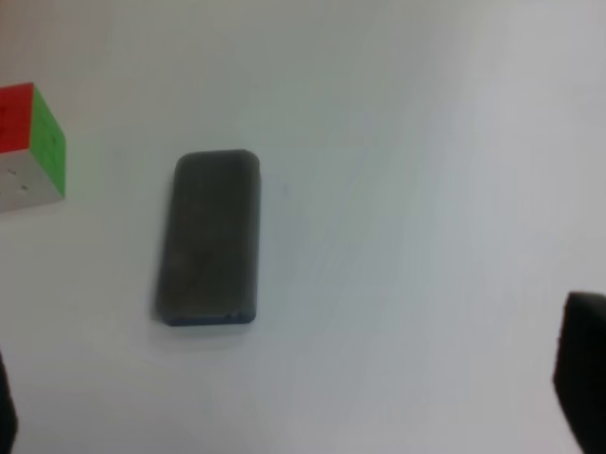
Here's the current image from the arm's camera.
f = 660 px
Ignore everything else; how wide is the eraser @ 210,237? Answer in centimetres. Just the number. 5.0
